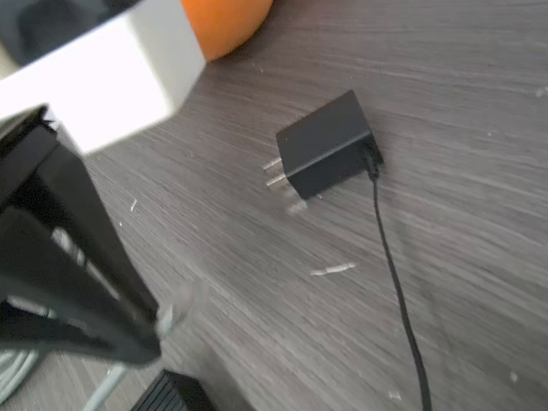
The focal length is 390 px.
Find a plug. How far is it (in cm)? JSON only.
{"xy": [328, 147], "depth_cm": 20.7}
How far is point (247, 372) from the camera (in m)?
0.202
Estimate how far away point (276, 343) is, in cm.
20.0
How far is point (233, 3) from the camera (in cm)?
28.6
